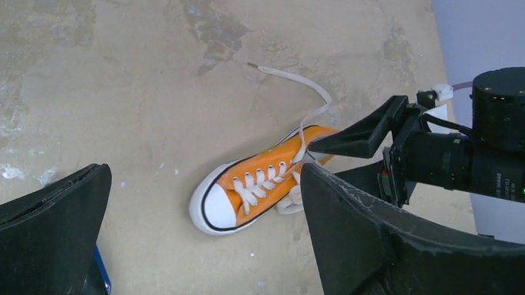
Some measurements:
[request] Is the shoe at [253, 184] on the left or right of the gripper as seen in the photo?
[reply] right
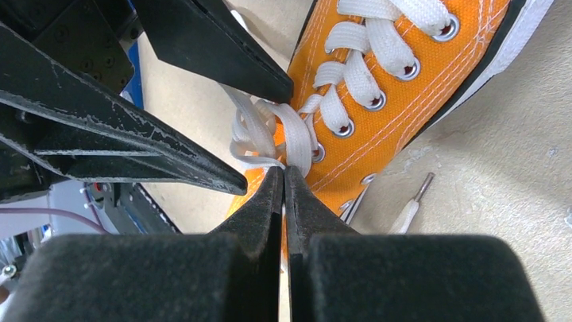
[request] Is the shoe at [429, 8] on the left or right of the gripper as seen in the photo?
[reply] right
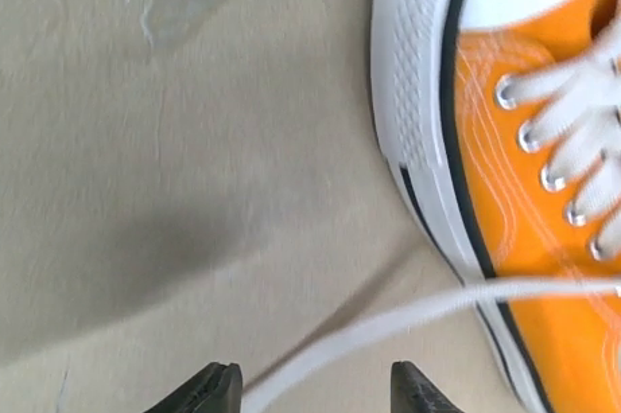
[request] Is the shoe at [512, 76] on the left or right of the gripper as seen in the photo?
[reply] right
